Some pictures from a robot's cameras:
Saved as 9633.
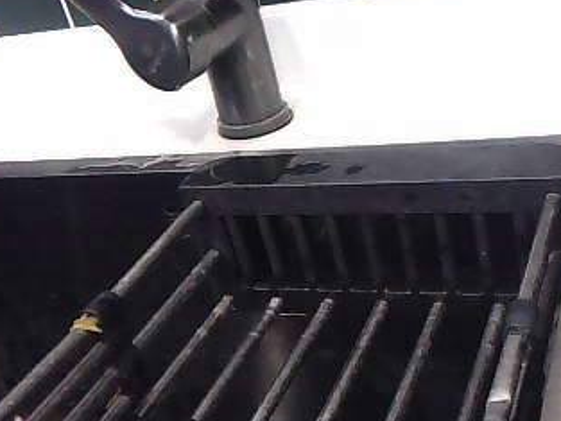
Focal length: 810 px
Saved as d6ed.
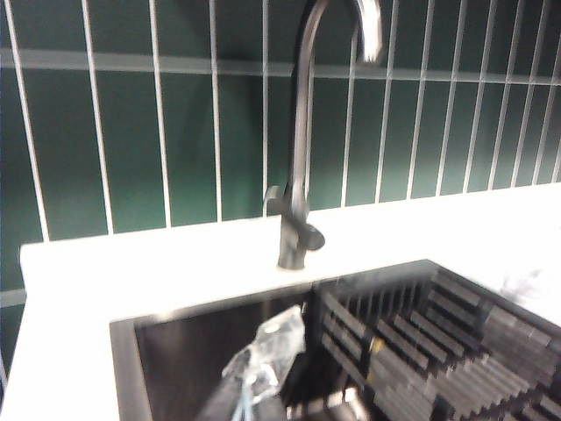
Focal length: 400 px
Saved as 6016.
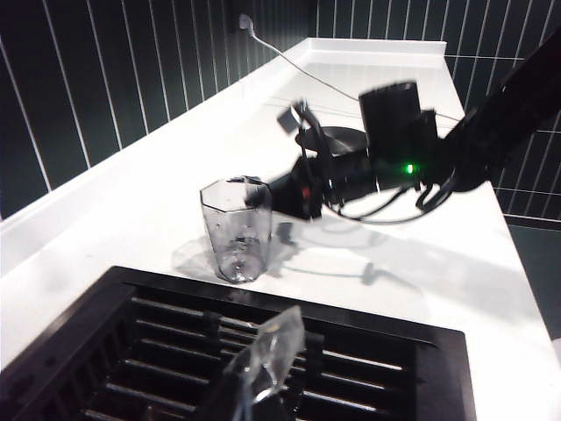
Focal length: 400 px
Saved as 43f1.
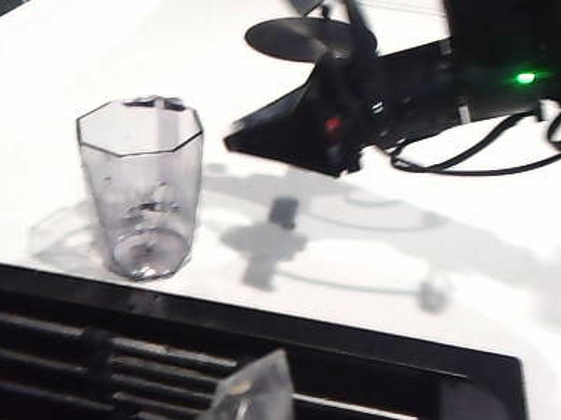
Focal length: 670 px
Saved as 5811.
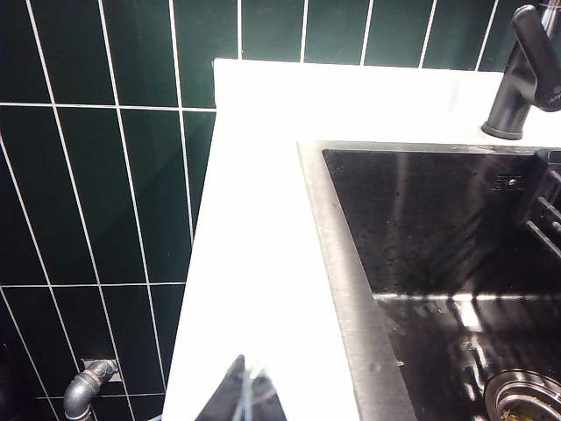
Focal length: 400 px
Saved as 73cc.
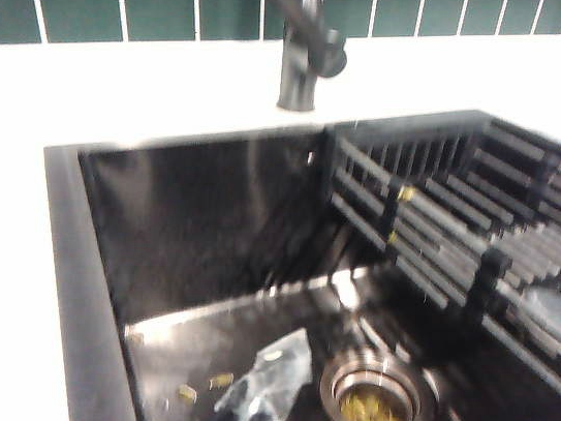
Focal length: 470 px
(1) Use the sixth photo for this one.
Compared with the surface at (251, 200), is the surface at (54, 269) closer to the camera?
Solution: Yep.
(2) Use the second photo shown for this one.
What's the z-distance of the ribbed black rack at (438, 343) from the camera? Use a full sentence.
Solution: The distance between the lens and the ribbed black rack at (438, 343) is 554 millimetres.
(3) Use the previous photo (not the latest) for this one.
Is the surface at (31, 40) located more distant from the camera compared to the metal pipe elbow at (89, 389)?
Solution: Nope.
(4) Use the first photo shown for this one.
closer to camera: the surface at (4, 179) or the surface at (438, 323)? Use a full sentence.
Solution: In the comparison between the surface at (4, 179) and the surface at (438, 323), the closer to the camera is the surface at (438, 323).
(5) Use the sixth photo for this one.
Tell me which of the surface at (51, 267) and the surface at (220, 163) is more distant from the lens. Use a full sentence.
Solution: Comparing the surface at (220, 163) and the surface at (51, 267), the more distant object is the surface at (220, 163).
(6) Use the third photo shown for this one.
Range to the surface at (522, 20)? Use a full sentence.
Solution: The photo places the surface at (522, 20) at a depth of 1603 millimetres.
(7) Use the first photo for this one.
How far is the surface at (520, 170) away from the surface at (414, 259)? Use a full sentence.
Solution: The actual distance between the surface at (520, 170) and the surface at (414, 259) is close to 74 millimetres.
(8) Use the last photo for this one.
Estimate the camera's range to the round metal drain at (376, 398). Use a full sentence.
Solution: Seen from the camera, the round metal drain at (376, 398) lies at a depth of 475 millimetres.
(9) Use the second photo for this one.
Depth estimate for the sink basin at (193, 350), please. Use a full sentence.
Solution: The sink basin at (193, 350) lies at roughly 496 millimetres from the camera.
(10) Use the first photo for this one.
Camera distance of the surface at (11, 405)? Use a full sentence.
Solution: From where the picture was taken, the surface at (11, 405) is about 336 millimetres away.
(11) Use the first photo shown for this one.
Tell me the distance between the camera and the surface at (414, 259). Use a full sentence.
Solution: As far as I can tell, the surface at (414, 259) is 418 millimetres from the camera.
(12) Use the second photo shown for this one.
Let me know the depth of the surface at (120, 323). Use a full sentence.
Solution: From the lens, the surface at (120, 323) is about 442 millimetres away.
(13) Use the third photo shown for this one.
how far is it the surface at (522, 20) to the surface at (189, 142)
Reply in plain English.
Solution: Straight-line distance, the surface at (522, 20) to the surface at (189, 142): 1518 millimetres.
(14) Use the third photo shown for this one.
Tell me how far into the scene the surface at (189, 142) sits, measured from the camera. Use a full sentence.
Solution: The scene depth at the surface at (189, 142) is 839 millimetres.
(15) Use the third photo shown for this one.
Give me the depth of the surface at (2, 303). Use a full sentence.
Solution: The scene depth at the surface at (2, 303) is 431 millimetres.
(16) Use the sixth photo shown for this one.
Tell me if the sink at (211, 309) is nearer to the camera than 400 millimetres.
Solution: Nope.
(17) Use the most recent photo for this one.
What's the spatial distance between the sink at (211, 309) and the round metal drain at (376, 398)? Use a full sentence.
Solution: The distance separating the sink at (211, 309) and the round metal drain at (376, 398) is roughly 203 millimetres.
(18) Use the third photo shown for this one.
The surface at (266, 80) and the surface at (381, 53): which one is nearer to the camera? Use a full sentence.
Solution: The nearer to the camera, of the surface at (266, 80) and the surface at (381, 53), is the surface at (266, 80).
